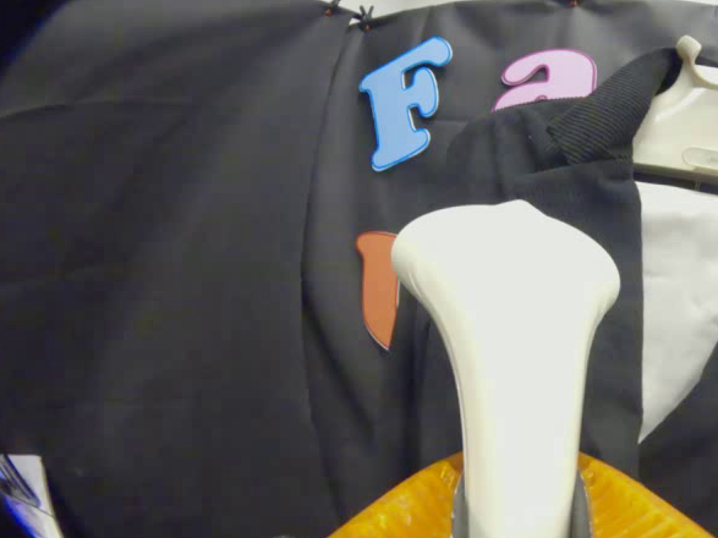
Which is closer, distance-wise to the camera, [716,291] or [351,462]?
[716,291]

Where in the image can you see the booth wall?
(136,256)

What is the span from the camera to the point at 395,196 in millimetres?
789

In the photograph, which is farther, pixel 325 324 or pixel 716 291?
pixel 325 324

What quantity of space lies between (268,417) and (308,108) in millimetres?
744

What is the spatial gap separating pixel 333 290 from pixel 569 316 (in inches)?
29.94

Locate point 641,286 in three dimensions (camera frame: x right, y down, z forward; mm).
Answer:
(144, 9, 166)

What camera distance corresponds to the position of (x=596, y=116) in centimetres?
17.9

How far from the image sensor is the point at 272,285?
80.1cm

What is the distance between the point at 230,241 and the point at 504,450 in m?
0.710

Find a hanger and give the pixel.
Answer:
[717, 126]

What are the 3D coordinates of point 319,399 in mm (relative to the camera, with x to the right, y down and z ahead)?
(-113, 341, 894)

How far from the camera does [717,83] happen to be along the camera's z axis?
5.68 inches

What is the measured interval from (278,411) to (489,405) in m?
0.826

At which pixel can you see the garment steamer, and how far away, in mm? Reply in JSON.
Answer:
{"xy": [511, 363], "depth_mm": 106}

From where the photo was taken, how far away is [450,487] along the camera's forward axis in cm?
10.4

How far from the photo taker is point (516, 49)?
0.616m

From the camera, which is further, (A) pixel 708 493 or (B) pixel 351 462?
(B) pixel 351 462

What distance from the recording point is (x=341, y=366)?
86.3 centimetres

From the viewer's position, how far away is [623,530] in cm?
6.0
